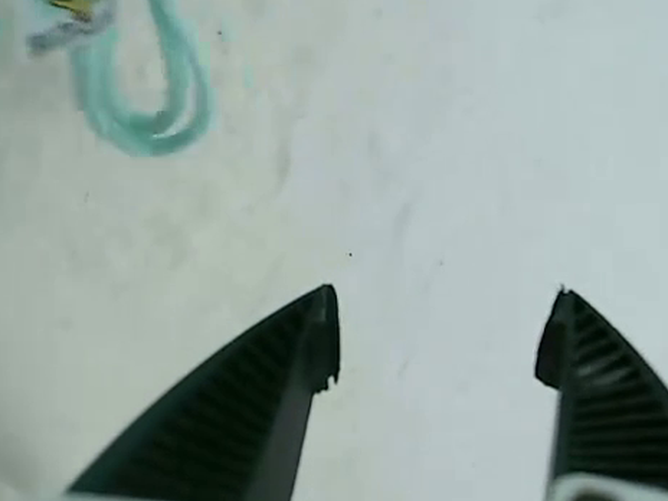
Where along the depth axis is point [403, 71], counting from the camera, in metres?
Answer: 0.302 m
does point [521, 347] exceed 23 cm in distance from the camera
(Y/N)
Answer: Y
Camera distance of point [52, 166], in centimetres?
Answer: 24.4 cm
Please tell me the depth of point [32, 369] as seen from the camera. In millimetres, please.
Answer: 238 mm
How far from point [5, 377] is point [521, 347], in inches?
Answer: 8.7 in
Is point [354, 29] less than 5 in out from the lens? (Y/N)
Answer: N
